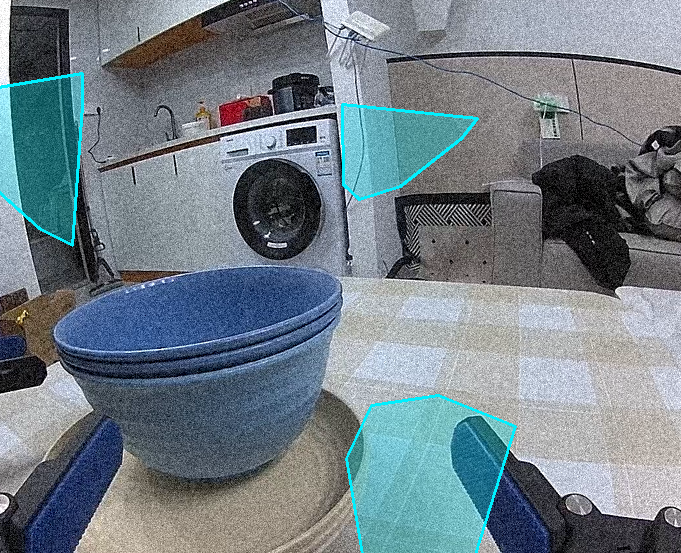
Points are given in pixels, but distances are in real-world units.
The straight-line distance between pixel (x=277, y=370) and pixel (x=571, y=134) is 2.7 meters.
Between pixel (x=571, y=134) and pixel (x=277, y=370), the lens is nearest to pixel (x=277, y=370).
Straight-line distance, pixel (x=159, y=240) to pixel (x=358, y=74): 1.9 meters.
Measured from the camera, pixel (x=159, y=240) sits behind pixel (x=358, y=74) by 1.0 meters.
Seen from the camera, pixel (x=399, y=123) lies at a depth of 2.6 meters.
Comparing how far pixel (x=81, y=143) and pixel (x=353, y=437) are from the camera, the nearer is pixel (x=353, y=437).
